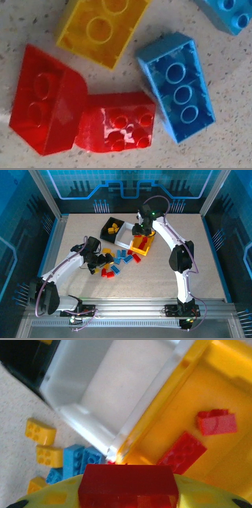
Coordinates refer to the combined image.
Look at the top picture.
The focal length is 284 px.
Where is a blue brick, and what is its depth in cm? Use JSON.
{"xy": [177, 86], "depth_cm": 17.0}
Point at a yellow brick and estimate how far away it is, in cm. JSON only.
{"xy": [106, 9], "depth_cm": 13.4}
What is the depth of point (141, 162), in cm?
21.5
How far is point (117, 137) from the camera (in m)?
0.170
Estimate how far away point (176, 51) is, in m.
0.163
